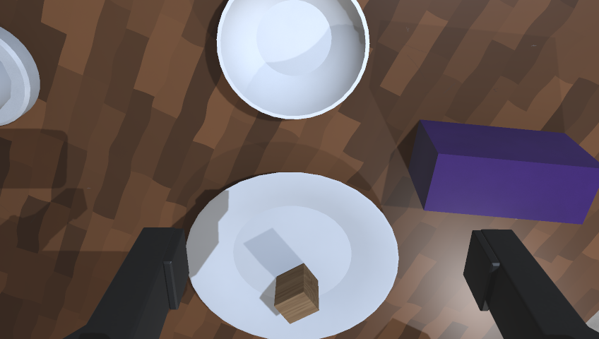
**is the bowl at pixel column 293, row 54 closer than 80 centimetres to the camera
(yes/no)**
Yes.

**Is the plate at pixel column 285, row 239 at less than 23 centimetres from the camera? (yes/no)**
No.

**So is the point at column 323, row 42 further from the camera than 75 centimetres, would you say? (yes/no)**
No.

